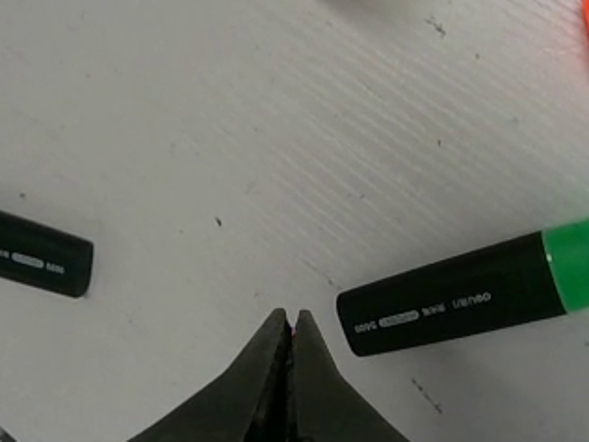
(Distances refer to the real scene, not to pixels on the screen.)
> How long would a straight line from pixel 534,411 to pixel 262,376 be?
17 cm
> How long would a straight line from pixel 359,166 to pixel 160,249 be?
9 cm
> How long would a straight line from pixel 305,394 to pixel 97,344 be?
22 cm
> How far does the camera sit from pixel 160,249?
28 cm
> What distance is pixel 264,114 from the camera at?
26 cm
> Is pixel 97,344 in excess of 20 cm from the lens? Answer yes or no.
Yes
